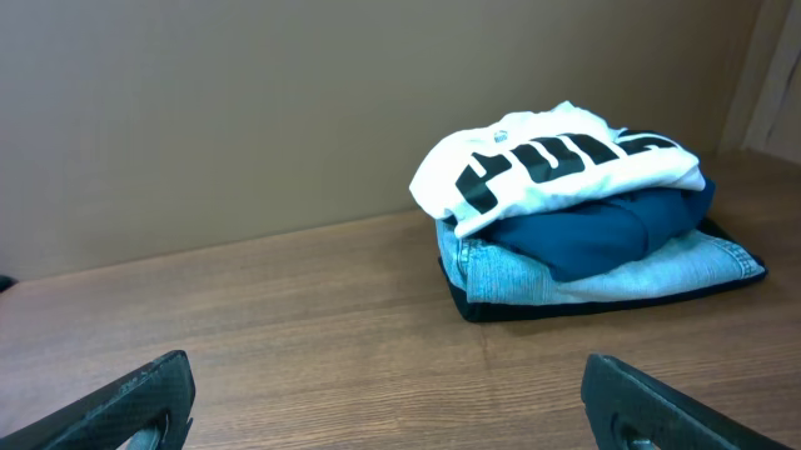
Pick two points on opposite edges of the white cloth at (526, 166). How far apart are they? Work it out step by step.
True size ~ 24.4 cm
Endpoints: (411, 190), (668, 138)
Size in pixels = sqrt((668 - 411)**2 + (190 - 138)**2) = 262 px
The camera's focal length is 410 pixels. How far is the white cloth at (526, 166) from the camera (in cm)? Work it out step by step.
Distance = focal length * true size / size in pixels = 410 * 24.4 / 262 = 38.2 cm
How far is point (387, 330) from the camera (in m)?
0.393
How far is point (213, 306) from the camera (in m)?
0.488
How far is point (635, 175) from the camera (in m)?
0.330
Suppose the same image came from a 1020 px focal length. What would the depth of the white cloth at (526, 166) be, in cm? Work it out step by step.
Distance = focal length * true size / size in pixels = 1020 * 24.4 / 262 = 95.0 cm
